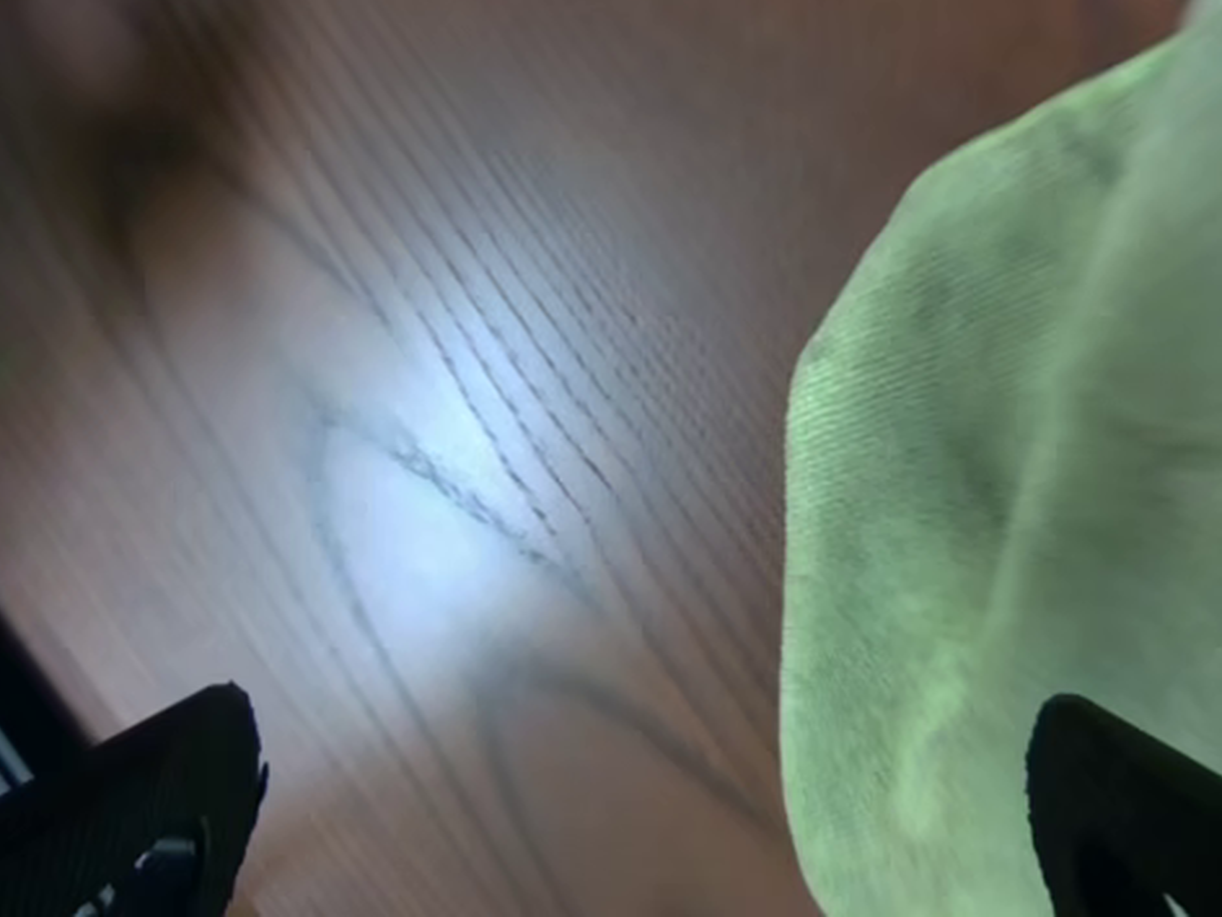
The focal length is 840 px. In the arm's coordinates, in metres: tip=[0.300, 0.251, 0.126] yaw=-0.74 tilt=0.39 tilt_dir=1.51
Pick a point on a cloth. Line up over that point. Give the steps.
Cloth: at (1127, 428)
Going straight down, the gripper lands at: (764, 512)
Gap right in the picture ≈ 0.085 m
Gap up in the picture ≈ 0.027 m
Picture right, in the arm's axes = (cos(yaw), sin(yaw)) = (cos(-0.74), sin(-0.74)) = (0.738, -0.674)
Picture up, in the arm's axes = (-sin(yaw), cos(yaw)) = (0.674, 0.738)
Move = gap right · picture right + gap up · picture up = 0.085 · (0.738, -0.674) + 0.027 · (0.674, 0.738) = (0.081, -0.037) m
Goal = tip + move = (0.300, 0.251) + (0.081, -0.037) = (0.381, 0.214) m
Length of the move = √(0.081² + (-0.037)²) = 0.089 m
Already lined up (within 0.02 m)? 0.089 ≥ 0.02, so no
